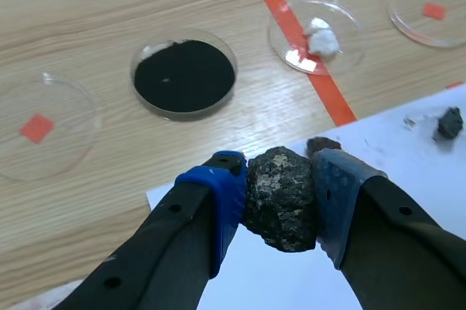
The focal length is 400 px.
<question>Please tell me how long the rough dark grey mineral at [280, 214] is.</question>
<answer>around 3.6cm</answer>
<question>Find the true width of the rough dark grey mineral at [280, 214].</question>
<answer>around 2.3cm</answer>
<question>Depth reading at the rough dark grey mineral at [280, 214]?</question>
<answer>around 12.8cm</answer>
